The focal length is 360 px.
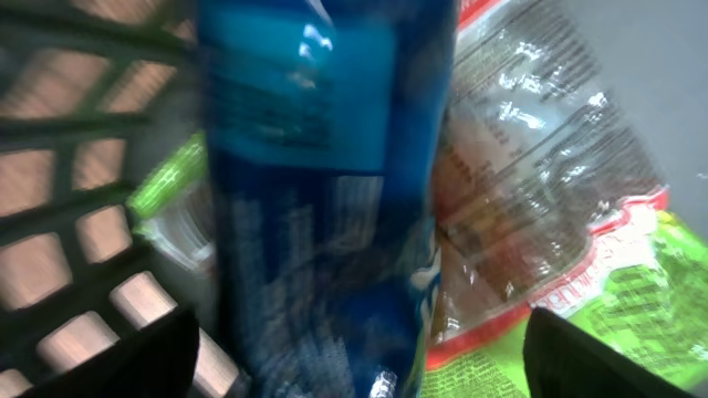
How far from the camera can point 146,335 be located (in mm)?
75

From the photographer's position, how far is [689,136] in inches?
4.03

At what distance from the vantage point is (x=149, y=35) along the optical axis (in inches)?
3.24

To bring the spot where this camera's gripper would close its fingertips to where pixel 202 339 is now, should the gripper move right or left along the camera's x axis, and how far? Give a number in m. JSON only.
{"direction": "left", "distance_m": 0.057}

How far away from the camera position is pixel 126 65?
86 millimetres

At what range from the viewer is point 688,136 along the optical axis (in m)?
0.10

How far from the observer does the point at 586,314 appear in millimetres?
105

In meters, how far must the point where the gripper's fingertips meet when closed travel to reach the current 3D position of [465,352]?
0.04

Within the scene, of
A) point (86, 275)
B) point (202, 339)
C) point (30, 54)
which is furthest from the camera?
point (202, 339)

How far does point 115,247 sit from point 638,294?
0.17m

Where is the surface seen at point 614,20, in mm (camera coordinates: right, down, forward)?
(70, -48, 96)

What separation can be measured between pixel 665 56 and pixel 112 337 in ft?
0.59

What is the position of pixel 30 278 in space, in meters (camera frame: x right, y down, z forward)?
(-0.089, 0.021, 0.097)

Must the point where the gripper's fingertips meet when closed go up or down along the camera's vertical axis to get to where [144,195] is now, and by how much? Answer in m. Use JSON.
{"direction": "up", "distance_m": 0.035}

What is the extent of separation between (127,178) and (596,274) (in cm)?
15.0

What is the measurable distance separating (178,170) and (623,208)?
135 millimetres

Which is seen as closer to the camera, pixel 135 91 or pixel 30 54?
pixel 30 54

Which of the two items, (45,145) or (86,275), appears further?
(86,275)

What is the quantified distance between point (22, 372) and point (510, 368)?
13.5 cm

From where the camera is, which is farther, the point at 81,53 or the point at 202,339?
the point at 202,339

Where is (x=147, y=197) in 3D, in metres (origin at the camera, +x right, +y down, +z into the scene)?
(-0.071, -0.001, 0.122)

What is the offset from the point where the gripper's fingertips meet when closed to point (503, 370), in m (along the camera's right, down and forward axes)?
(0.047, 0.019, 0.016)

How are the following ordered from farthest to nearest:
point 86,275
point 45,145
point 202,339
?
point 202,339
point 86,275
point 45,145

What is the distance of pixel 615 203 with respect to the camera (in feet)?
0.33

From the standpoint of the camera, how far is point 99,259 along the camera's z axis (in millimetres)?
115

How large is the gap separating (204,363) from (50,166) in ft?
0.27

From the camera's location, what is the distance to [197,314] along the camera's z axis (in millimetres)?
139
